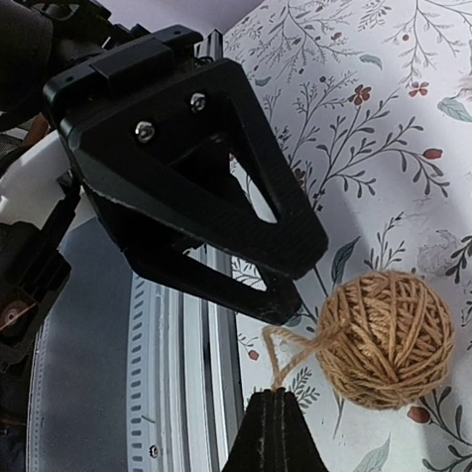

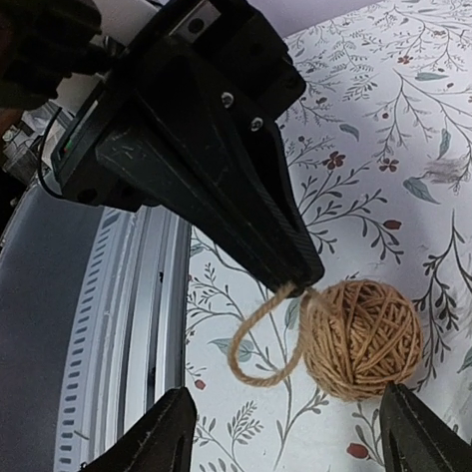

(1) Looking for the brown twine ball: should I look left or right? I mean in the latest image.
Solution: right
